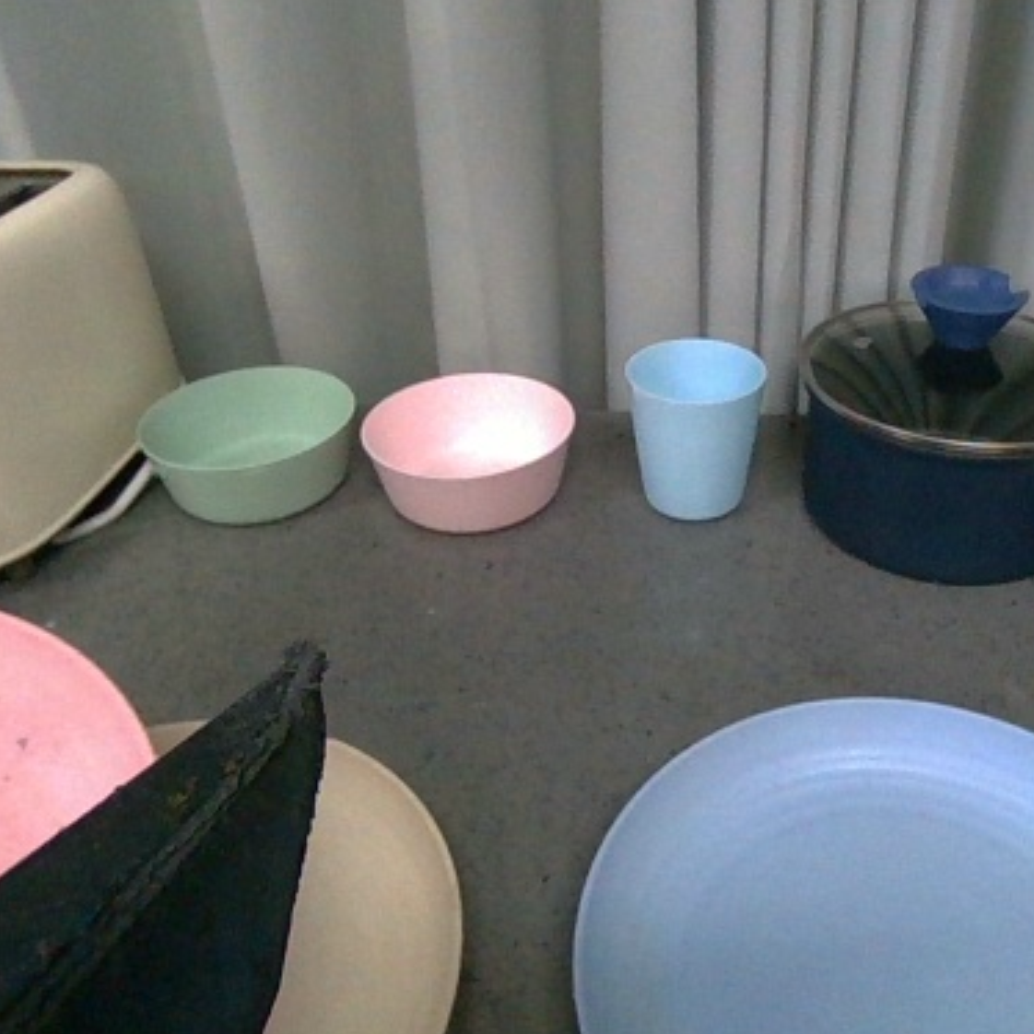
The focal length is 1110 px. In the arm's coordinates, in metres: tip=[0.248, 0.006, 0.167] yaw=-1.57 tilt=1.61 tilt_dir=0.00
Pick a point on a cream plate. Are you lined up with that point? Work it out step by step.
Cream plate: pixel (369, 977)
Where the gripper would land, going straight down: below the image
Gap right in the image ≈ -0.117 m
Gap up in the image ≈ 0.159 m
Image right, in the arm's axes = (cos(yaw), sin(yaw)) = (cos(-1.57), sin(-1.57)) = (0.001, -1.000)
Image up, in the arm's axes = (-sin(yaw), cos(yaw)) = (1.000, 0.001)
Move = gap right × image right + gap up × image up = -0.117 × (0.001, -1.000) + 0.159 × (1.000, 0.001) = (0.159, 0.117) m
Target = tip + move = (0.248, 0.006) + (0.159, 0.117) = (0.407, 0.123) m
Distance to move = √(0.159² + 0.117²) = 0.197 m
Lined up (within 0.02 m)? 0.197 ≥ 0.02, so no
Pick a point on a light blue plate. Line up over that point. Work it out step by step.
Light blue plate: pixel (875, 899)
Where the gripper would land, going straight down: below the image
Gap right in the image ≈ 0.055 m
Gap up in the image ≈ 0.198 m
Image right, in the arm's axes = (cos(yaw), sin(yaw)) = (cos(-1.57), sin(-1.57)) = (0.001, -1.000)
Image up, in the arm's axes = (-sin(yaw), cos(yaw)) = (1.000, 0.001)
Move = gap right × image right + gap up × image up = 0.055 × (0.001, -1.000) + 0.198 × (1.000, 0.001) = (0.198, -0.055) m
Target = tip + move = (0.248, 0.006) + (0.198, -0.055) = (0.446, -0.049) m
Distance to move = √(0.198² + (-0.055)²) = 0.205 m
Lined up before moving (within 0.02 m)? 0.205 ≥ 0.02, so no
